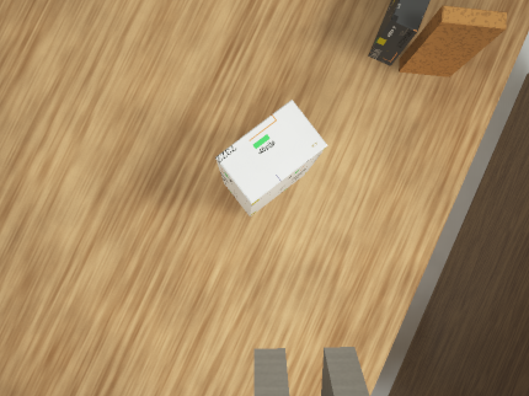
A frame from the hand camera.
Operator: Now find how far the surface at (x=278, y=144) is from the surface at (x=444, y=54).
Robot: 176 millimeters.
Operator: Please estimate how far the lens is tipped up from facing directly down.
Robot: 7 deg.
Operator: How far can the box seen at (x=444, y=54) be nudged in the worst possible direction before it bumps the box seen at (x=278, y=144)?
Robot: 120 millimeters.
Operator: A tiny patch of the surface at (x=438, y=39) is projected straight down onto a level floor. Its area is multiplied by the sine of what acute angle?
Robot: 0 deg.
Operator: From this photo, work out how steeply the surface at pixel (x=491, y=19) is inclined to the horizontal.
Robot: 1 deg.
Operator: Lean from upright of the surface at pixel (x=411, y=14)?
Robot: 90 deg.
